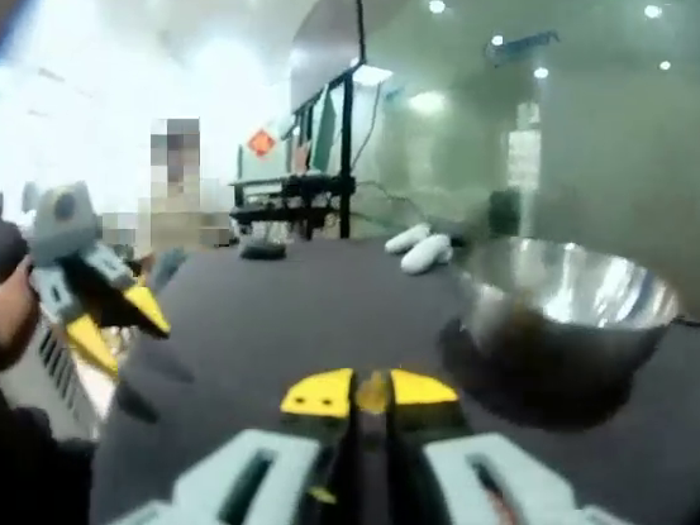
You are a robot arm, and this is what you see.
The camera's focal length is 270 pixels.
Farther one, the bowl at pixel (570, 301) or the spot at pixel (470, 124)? The spot at pixel (470, 124).
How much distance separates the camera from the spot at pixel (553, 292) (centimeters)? 21.5 cm.
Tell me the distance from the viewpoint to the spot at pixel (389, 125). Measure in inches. 41.1 in.
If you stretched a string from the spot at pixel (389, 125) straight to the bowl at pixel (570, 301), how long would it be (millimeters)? 1062 mm.
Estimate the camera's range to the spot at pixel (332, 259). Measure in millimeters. 523 mm.
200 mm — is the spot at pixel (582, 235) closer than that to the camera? No.
